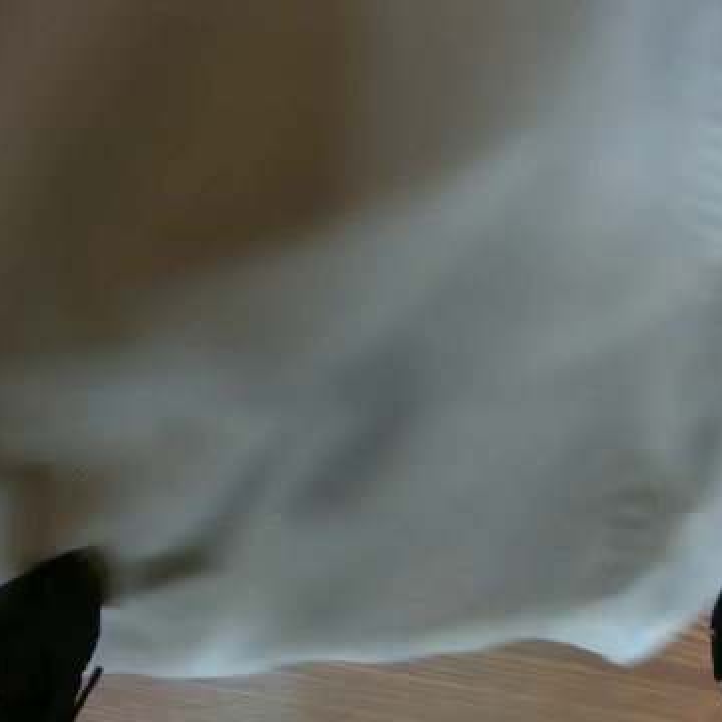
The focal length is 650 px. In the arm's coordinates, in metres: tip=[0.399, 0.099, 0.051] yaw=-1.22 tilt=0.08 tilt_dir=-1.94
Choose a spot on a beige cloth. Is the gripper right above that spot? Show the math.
Beige cloth: pixel (339, 301)
Going straight down, the gripper lands at: (393, 390)
Offset right in the image ≈ -0.011 m
Offset up in the image ≈ 0.022 m
Image right, in the arm's axes = (cos(yaw), sin(yaw)) = (cos(-1.22), sin(-1.22)) = (0.344, -0.939)
Image up, in the arm's axes = (-sin(yaw), cos(yaw)) = (0.939, 0.344)
Move = offset right × image right + offset up × image up = -0.011 × (0.344, -0.939) + 0.022 × (0.939, 0.344) = (0.017, 0.018) m
New position = tip + move = (0.399, 0.099) + (0.017, 0.018) = (0.416, 0.117) m
Distance to move = √(0.017² + 0.018²) = 0.025 m
Lined up (within 0.02 m)? 0.025 ≥ 0.02, so no
